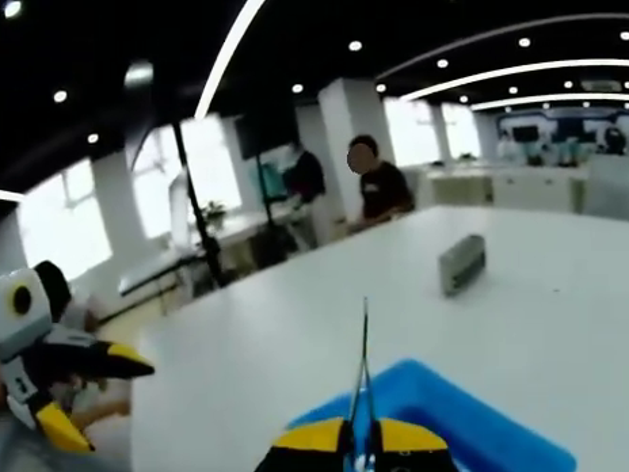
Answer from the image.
How far does the camera sit from pixel 423,250? Tell me briefly.
Measured from the camera, pixel 423,250 is 645 millimeters away.
How much is the distance from pixel 423,250 to pixel 227,377? Tell me briefly.
In the real scene, pixel 423,250 and pixel 227,377 are separated by 511 millimeters, point to point.
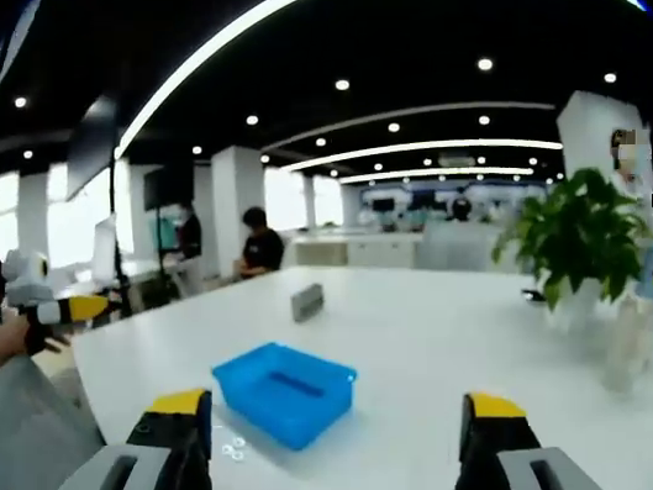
How far does the camera sit from pixel 425,384? Tell me briefly.
Measured from the camera, pixel 425,384 is 316 millimeters away.
How much is the distance from pixel 417,212 to pixel 425,384? Tell me briefly.
In the real scene, pixel 417,212 and pixel 425,384 are separated by 5106 millimeters, point to point.
